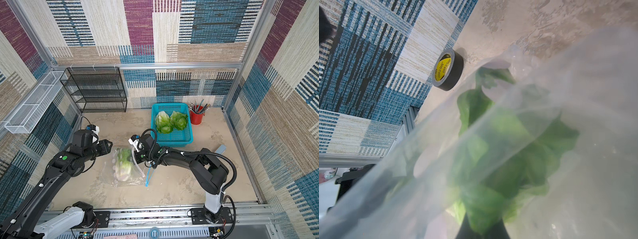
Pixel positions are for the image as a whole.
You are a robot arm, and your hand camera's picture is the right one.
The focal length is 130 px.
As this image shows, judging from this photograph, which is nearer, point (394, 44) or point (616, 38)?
point (616, 38)

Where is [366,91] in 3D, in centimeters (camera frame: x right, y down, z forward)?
(-37.9, -8.9, 46.4)

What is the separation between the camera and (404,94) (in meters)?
0.529

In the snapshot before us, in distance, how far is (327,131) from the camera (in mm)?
476

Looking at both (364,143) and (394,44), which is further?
(364,143)

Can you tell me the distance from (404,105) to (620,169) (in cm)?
61.9

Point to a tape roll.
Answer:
(448, 70)

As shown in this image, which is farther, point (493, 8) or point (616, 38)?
point (493, 8)

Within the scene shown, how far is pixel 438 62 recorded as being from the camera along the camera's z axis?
0.398m

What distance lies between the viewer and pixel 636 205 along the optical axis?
115 millimetres

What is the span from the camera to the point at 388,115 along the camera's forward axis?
1.788ft

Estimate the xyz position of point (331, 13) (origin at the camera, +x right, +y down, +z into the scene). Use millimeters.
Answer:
(-360, -242, 335)

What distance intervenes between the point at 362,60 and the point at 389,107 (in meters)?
0.172

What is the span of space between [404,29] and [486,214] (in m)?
0.507

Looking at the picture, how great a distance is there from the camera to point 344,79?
41.9 centimetres

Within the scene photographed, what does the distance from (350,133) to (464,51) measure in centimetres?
51.6

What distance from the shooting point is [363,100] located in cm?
47.7

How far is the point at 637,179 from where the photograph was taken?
11.7 cm
